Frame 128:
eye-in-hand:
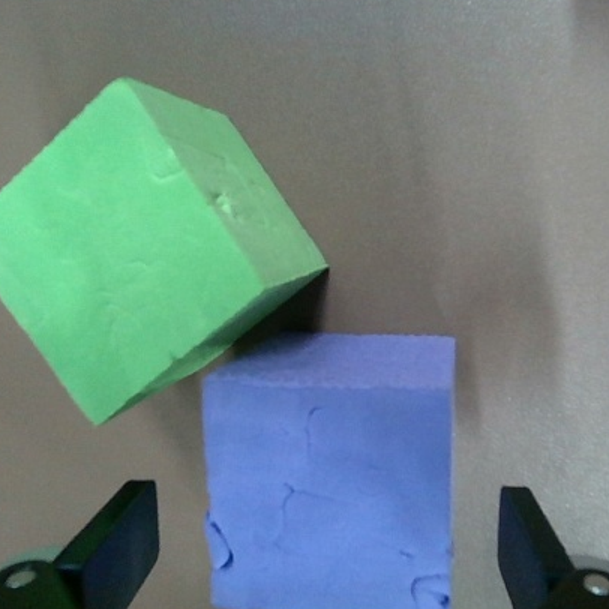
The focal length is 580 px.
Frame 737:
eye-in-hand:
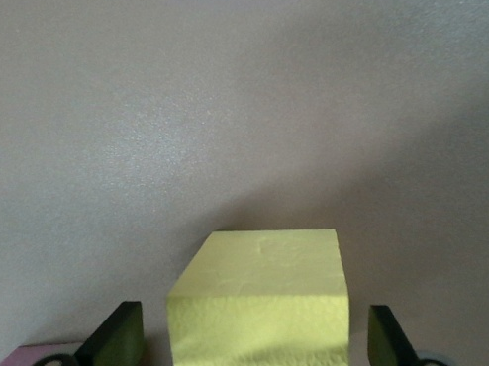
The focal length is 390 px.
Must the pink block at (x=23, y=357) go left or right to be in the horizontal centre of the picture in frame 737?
Right
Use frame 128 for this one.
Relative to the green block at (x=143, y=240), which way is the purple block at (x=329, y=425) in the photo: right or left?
Right
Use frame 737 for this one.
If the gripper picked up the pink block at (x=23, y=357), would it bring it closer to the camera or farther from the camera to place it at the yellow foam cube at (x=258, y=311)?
Closer
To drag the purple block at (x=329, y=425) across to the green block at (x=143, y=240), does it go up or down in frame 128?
Up
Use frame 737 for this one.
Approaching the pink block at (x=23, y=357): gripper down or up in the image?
Down
